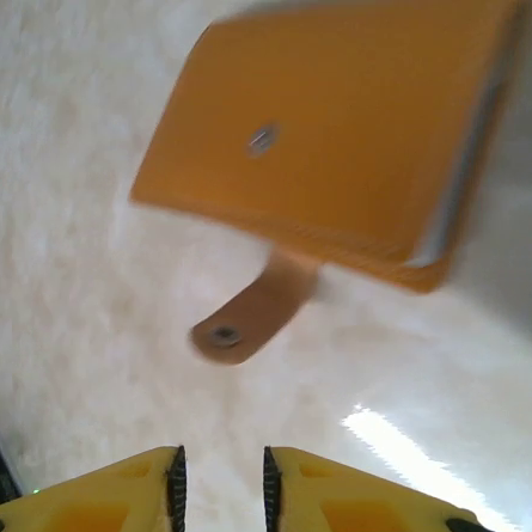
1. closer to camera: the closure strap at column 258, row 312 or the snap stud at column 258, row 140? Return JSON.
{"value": "snap stud"}
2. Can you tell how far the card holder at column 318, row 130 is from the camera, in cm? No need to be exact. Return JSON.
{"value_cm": 12}
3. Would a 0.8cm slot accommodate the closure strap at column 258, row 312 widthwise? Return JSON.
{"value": false}
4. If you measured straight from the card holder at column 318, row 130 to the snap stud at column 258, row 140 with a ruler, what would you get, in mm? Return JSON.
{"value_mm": 19}
